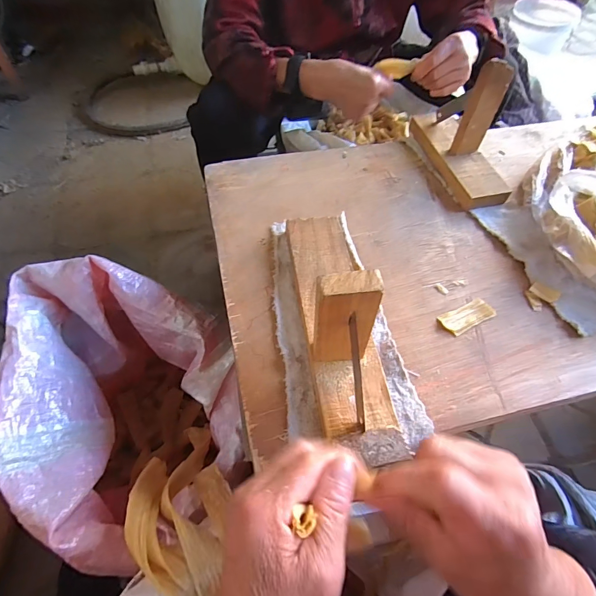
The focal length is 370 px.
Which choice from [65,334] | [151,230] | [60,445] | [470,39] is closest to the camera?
[60,445]

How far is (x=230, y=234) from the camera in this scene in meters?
0.426

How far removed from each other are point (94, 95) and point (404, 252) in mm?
1417

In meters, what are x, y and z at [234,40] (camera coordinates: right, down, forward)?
(-0.101, -0.412, 0.598)

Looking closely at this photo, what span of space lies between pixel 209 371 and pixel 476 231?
36.6 cm

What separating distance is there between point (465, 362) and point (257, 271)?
8.81 inches

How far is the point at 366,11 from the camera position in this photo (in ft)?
2.195

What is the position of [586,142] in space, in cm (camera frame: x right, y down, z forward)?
(34.8, -18.7, 45.1)

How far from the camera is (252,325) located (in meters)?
0.363

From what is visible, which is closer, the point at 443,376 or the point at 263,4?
the point at 443,376

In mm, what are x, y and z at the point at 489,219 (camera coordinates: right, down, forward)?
(233, -96, 455)

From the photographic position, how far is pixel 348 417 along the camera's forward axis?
0.971 ft

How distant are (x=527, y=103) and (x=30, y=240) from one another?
1441 millimetres

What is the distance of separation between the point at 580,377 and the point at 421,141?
354mm

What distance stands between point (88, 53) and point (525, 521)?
7.605 ft

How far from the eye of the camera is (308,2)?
644mm

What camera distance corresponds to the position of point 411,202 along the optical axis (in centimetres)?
47.4

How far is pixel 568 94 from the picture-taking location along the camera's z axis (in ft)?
4.249

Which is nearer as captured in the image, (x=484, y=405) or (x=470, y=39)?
(x=484, y=405)

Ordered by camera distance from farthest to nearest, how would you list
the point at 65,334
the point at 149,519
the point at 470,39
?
1. the point at 470,39
2. the point at 65,334
3. the point at 149,519

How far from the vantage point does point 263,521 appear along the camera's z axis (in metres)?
0.186

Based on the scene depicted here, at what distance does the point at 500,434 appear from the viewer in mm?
776

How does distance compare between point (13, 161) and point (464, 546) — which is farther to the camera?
point (13, 161)
